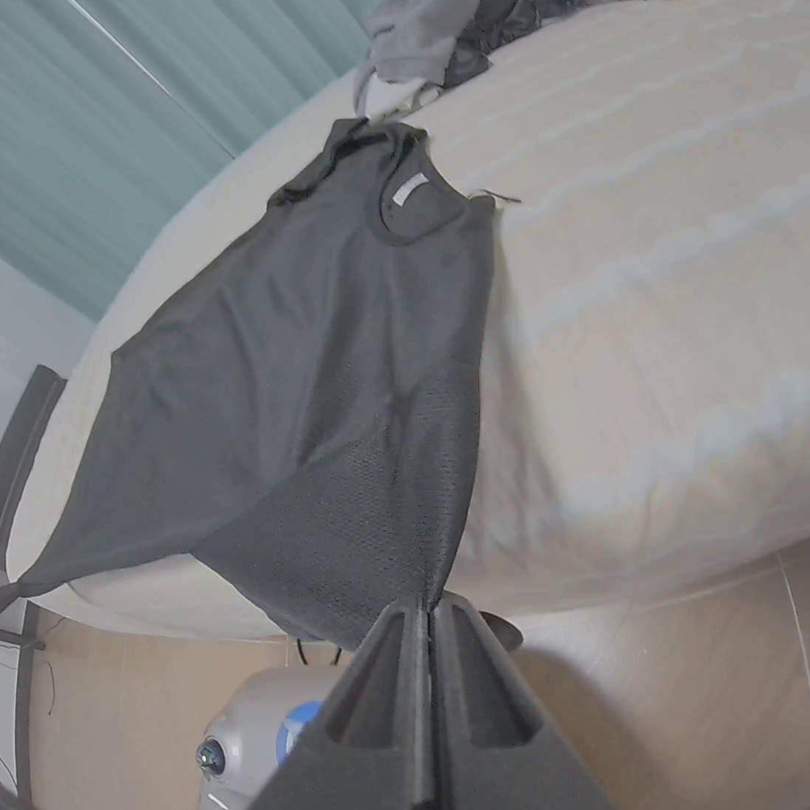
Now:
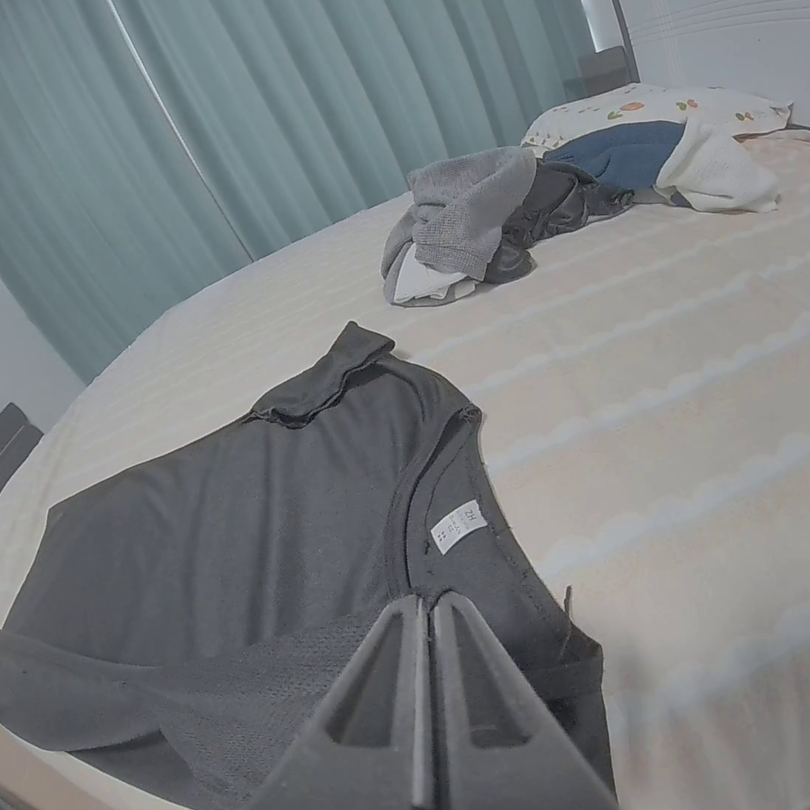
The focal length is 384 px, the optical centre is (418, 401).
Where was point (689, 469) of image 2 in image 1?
[619, 147]
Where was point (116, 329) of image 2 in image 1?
[120, 265]
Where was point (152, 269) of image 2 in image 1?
[141, 196]
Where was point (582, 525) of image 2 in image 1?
[527, 199]
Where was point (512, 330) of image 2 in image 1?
[471, 109]
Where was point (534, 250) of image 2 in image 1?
[491, 55]
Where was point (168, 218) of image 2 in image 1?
[143, 142]
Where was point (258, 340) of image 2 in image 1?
[253, 200]
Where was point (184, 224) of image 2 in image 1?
[161, 143]
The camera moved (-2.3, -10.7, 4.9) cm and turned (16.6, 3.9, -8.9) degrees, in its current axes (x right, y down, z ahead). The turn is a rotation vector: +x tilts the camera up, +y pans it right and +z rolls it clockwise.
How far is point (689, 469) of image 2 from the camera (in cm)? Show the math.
Match in image 1: (619, 147)
Lens distortion: too large to triangulate
Depth ≈ 17.9 cm
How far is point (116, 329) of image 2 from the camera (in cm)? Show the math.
Match in image 1: (120, 265)
Lens distortion: too large to triangulate
Depth ≈ 185.9 cm
